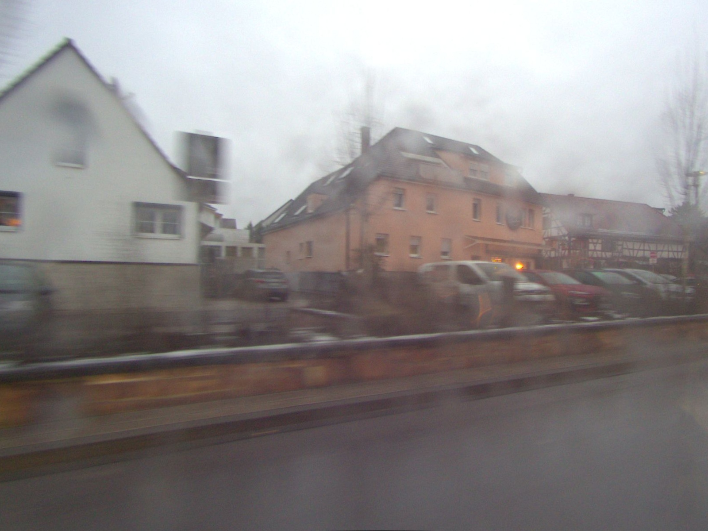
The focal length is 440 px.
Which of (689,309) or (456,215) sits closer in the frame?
(689,309)

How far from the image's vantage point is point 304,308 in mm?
10764

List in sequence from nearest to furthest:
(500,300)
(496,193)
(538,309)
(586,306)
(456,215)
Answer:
(500,300)
(538,309)
(586,306)
(456,215)
(496,193)

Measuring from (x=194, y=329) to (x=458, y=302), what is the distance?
4.76 m

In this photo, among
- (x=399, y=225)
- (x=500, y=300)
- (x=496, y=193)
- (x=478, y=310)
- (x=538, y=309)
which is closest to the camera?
(x=478, y=310)

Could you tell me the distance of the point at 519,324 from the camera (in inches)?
272

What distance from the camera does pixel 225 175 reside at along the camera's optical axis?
21.9ft

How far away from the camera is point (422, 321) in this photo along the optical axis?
6440 mm

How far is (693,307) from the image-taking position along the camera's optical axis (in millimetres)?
9944

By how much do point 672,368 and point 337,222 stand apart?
19.8 metres

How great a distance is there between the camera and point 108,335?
471 cm

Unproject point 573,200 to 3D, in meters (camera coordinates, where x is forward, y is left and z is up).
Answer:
(50.22, -26.15, 7.49)

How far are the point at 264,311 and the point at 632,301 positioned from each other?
942 centimetres

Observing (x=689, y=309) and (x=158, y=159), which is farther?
(x=158, y=159)

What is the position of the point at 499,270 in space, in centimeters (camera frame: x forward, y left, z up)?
(813, -277, -9)

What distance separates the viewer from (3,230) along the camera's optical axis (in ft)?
52.0

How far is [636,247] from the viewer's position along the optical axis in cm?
3998

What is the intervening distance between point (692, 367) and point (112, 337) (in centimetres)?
806

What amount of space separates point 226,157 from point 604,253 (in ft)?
166

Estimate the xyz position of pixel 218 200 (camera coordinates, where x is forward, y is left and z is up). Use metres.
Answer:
(6.59, 1.98, 0.92)

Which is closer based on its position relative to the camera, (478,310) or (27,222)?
(478,310)

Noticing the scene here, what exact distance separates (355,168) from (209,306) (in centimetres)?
701

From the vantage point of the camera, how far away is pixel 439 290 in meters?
7.44
